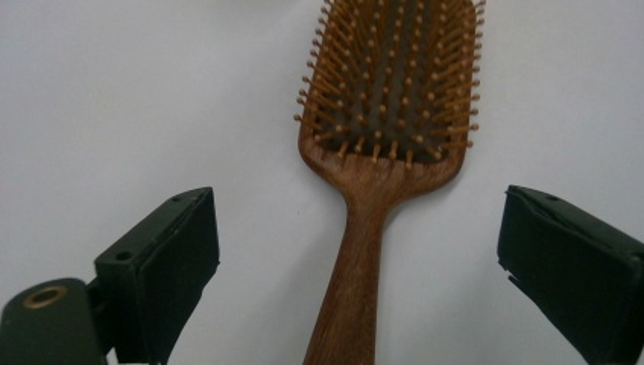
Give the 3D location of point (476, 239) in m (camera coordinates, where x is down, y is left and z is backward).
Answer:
(0.027, -0.073, -0.156)

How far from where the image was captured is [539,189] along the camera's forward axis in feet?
0.526

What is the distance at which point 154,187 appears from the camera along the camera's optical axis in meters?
0.185

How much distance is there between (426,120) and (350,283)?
0.082m

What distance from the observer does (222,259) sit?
0.166m

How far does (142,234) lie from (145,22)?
221mm

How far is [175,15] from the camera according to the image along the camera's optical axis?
229mm

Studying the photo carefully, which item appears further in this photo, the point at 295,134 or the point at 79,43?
the point at 79,43

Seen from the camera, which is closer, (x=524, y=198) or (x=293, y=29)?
(x=524, y=198)

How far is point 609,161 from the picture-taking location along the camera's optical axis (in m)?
0.161

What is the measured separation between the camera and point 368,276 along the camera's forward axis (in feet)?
0.462

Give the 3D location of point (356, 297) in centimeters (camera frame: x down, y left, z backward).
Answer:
(4.8, -1.4, -13.7)

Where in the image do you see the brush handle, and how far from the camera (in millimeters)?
[354, 274], 141 millimeters

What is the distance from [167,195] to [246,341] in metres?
0.089

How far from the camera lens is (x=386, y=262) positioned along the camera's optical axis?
0.515 feet

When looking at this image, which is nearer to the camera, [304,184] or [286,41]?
[304,184]

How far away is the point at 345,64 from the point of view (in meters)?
0.167

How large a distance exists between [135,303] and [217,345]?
0.107 m
